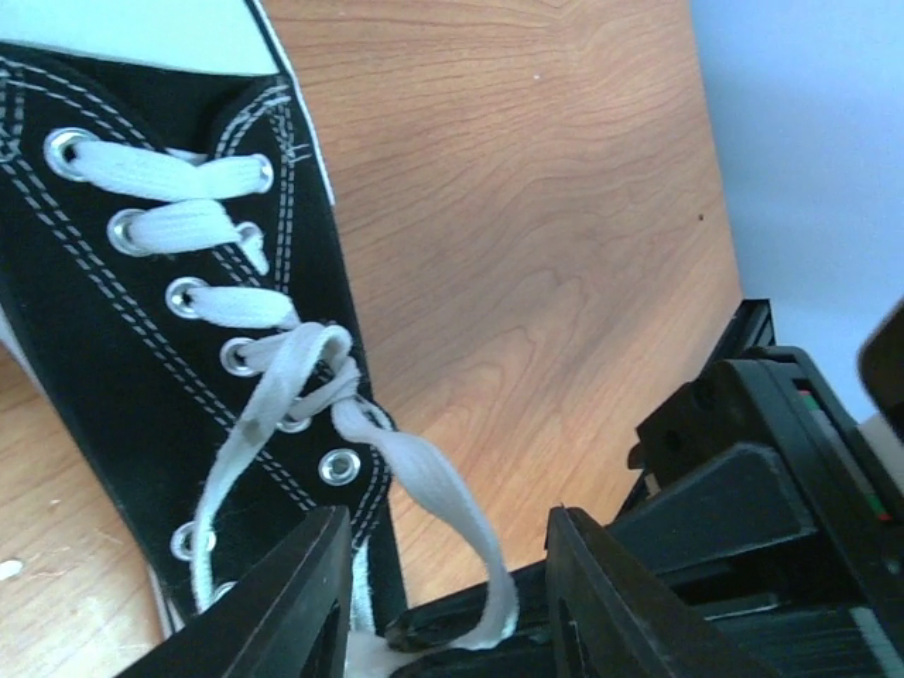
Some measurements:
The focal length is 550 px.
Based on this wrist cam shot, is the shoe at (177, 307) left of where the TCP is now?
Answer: Yes.
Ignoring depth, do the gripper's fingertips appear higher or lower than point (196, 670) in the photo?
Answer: Higher.
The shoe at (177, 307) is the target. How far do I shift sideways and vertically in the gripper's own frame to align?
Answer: 5.9 centimetres to the left / 2.9 centimetres up.
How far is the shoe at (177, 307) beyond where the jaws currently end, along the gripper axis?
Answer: 3.7 centimetres.
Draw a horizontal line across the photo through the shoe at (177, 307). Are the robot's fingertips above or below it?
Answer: Below.
